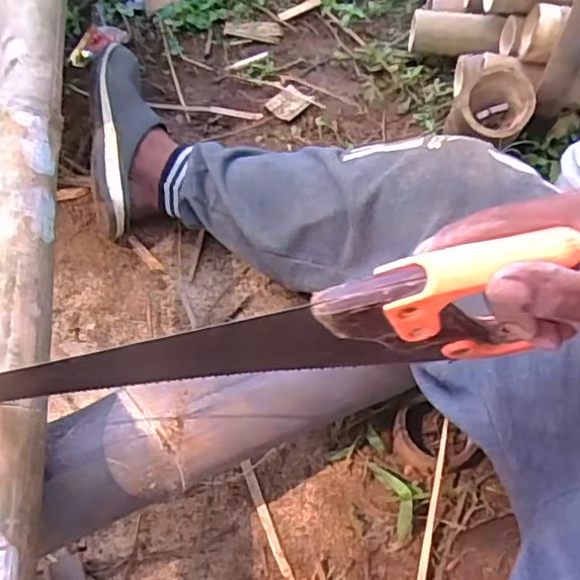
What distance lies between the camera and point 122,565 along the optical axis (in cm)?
56.6

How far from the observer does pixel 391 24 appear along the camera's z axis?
0.964 m

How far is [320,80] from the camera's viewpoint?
90.9cm

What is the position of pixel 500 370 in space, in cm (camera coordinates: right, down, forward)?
(15.3, 6.0, 45.0)

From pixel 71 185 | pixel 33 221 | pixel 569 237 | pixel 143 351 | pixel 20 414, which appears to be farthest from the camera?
pixel 71 185

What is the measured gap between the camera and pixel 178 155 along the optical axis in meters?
0.724

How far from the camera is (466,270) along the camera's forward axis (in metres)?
0.325

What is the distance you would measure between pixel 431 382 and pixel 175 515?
11.41 inches

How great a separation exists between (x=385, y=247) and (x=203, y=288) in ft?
0.832

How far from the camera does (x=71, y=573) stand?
55.6 cm

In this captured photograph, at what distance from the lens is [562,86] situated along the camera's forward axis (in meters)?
0.749

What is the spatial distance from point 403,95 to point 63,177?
0.483 metres

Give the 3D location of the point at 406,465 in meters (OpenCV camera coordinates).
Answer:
(0.117, 0.177, 0.613)

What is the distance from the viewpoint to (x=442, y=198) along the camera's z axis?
1.702 ft

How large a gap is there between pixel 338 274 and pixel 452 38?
0.460 m

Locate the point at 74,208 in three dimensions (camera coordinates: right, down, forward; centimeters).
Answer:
(-28.1, -10.6, 79.1)

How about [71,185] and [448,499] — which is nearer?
[448,499]

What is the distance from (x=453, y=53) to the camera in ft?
2.955

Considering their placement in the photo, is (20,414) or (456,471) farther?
(456,471)

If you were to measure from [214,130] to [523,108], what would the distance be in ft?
1.332

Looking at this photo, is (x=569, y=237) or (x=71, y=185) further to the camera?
(x=71, y=185)

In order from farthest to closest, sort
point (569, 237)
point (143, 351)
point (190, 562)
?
point (190, 562)
point (143, 351)
point (569, 237)

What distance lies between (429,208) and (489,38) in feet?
1.610
